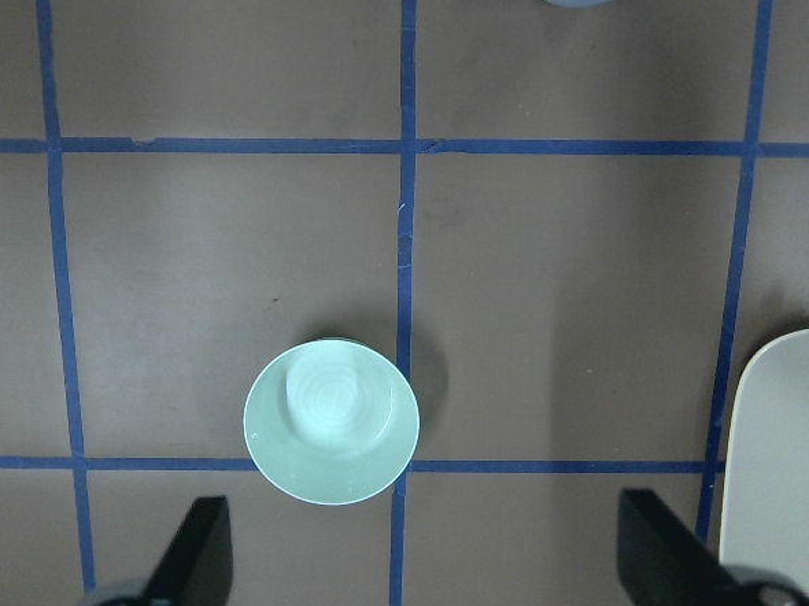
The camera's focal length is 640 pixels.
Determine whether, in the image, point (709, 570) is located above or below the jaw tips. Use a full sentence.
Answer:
In the image, point (709, 570) is below the jaw tips.
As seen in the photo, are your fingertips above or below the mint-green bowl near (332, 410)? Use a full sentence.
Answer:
In the photo, the fingertips are below the mint-green bowl near (332, 410).
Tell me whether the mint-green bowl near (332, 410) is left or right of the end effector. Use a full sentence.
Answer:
Relative to the end effector, the mint-green bowl falls on the left.
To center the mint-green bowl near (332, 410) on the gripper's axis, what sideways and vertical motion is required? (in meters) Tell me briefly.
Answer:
It's 0.04 m to the left and 0.08 m down.
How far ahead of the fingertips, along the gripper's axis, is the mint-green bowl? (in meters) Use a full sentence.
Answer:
The forward offset of the mint-green bowl from the gripper's fingertips along the gripper's pointing direction is 0.31 m.
